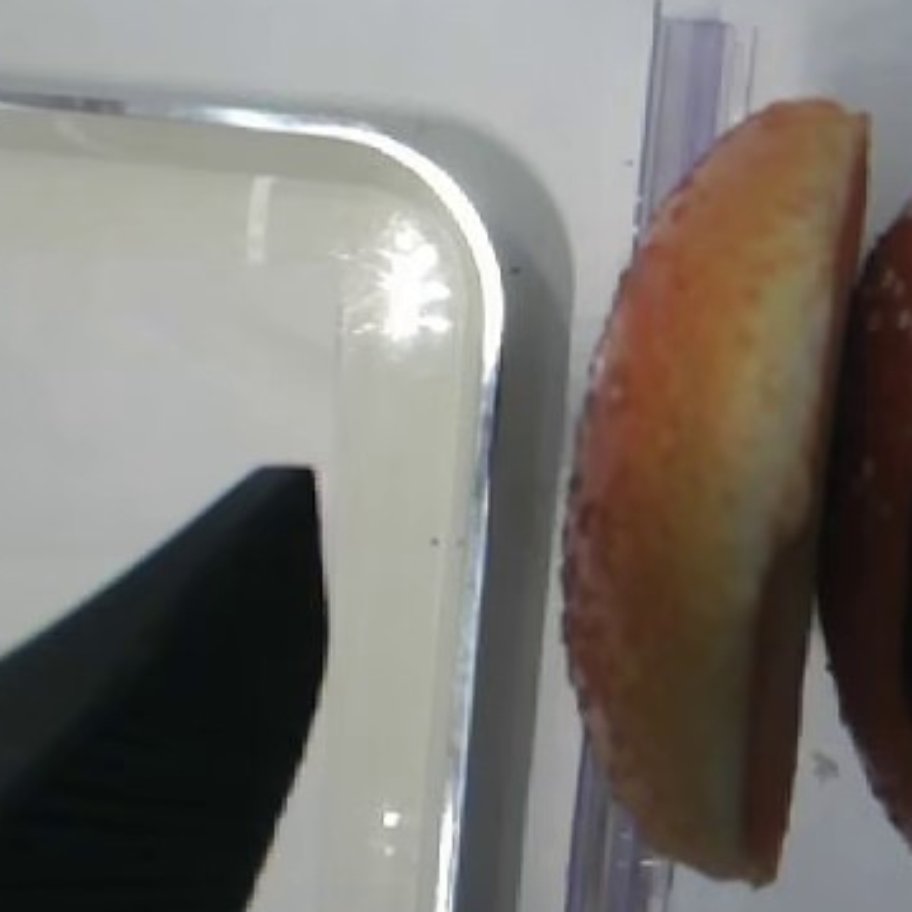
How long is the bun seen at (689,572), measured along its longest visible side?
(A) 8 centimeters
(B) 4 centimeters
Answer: (A) 8 centimeters
